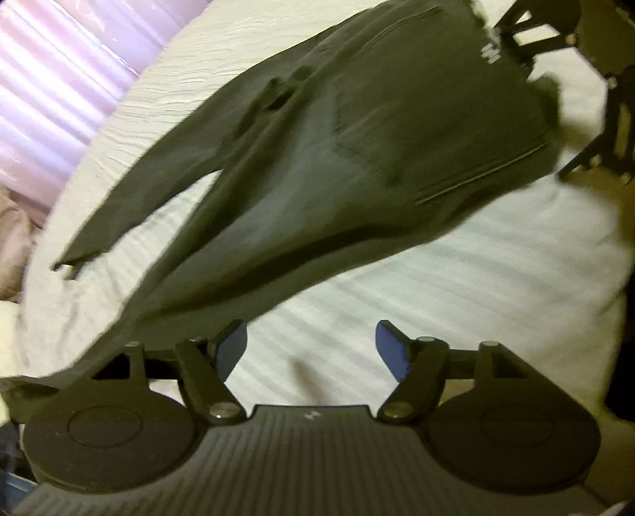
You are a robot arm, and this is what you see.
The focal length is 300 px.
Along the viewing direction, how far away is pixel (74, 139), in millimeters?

about 1243 millimeters

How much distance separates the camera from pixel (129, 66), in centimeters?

about 133.1 centimeters

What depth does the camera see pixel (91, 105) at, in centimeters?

about 125.1 centimeters

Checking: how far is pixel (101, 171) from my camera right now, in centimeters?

about 59.6 centimeters

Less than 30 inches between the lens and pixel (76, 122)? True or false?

false

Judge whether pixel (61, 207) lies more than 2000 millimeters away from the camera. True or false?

false

